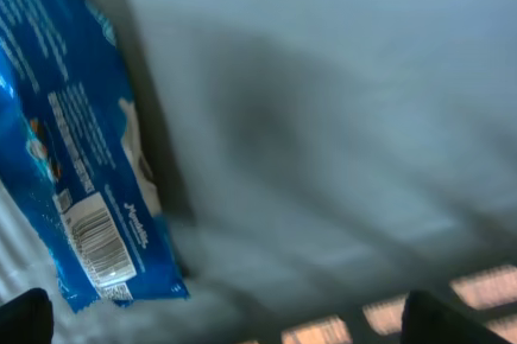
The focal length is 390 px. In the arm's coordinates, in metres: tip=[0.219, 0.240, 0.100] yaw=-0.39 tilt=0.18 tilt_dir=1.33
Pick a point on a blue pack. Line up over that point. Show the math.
Blue pack: pixel (33, 36)
Where the gripper would land: (224, 205)
Gap right in the image: about -0.058 m
Gap up in the image: about 0.068 m
Image right, in the arm's axes = (cos(yaw), sin(yaw)) = (cos(-0.39), sin(-0.39)) = (0.925, -0.380)
Image up, in the arm's axes = (-sin(yaw), cos(yaw)) = (0.380, 0.925)
Move = gap right * image right + gap up * image up = -0.058 * (0.925, -0.380) + 0.068 * (0.380, 0.925) = (-0.028, 0.085) m
Goal = tip + move = (0.219, 0.240) + (-0.028, 0.085) = (0.191, 0.325) m
Length of the move = sqrt((-0.028)^2 + 0.085^2) = 0.089 m
Lined up already (within 0.02 m)? 0.089 >= 0.02, so no
